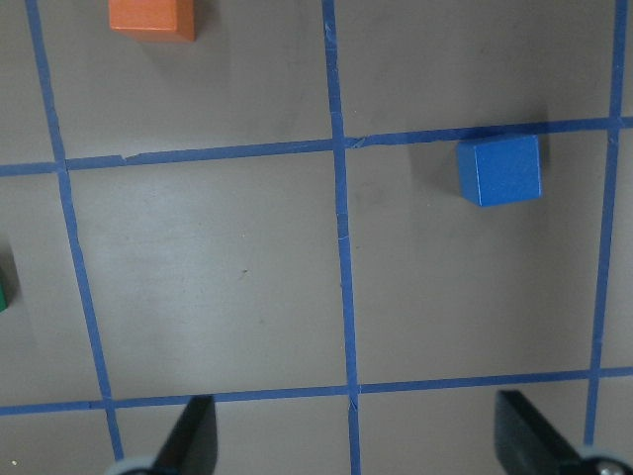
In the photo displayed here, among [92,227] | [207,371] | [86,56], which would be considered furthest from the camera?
[207,371]

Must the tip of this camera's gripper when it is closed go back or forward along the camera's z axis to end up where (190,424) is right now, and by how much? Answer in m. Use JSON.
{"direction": "back", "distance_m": 0.035}

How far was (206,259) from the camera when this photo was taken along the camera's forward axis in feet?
1.384

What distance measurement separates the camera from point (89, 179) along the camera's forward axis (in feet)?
1.330

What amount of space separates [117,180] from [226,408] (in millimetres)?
242

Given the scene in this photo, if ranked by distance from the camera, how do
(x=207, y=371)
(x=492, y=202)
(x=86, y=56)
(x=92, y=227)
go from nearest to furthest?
(x=492, y=202) → (x=86, y=56) → (x=92, y=227) → (x=207, y=371)

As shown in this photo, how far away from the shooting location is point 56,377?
0.452m

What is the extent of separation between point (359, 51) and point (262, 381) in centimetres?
31.5

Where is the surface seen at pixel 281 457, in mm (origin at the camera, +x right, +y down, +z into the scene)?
(-38, 226, 471)

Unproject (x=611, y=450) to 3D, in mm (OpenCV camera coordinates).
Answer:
(300, 218, 466)

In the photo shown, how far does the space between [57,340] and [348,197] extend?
31.1cm

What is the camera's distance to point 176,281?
42.7 cm

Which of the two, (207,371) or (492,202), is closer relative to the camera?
(492,202)

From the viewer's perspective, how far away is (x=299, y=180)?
15.90 inches

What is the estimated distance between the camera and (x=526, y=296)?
42.7 centimetres

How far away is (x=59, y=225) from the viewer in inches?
16.36

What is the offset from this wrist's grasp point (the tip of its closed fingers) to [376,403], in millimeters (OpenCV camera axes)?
(45, 106, 295)

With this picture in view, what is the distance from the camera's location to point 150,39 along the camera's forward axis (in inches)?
14.29

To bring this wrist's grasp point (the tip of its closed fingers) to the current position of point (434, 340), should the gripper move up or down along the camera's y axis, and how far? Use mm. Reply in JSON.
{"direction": "down", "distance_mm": 41}

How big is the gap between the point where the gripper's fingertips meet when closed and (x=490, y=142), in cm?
25.7

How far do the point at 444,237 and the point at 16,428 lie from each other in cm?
46.9

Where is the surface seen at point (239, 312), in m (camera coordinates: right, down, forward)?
(-0.074, 0.070, 0.434)

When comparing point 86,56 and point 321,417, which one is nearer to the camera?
point 86,56

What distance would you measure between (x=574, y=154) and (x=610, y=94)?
2.20 inches

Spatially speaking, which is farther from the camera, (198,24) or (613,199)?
(613,199)

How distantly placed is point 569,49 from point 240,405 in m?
0.435

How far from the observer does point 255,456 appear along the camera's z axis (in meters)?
0.472
